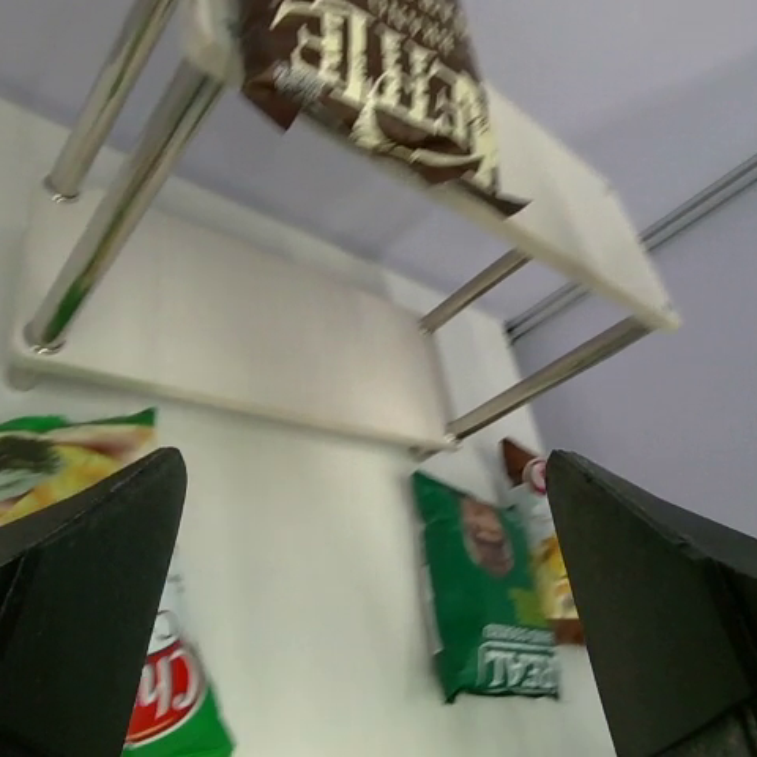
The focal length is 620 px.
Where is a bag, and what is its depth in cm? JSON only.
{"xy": [492, 637], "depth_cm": 62.8}
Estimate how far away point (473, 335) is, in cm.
104.5
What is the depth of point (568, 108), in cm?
76.6
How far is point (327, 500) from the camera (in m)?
0.653
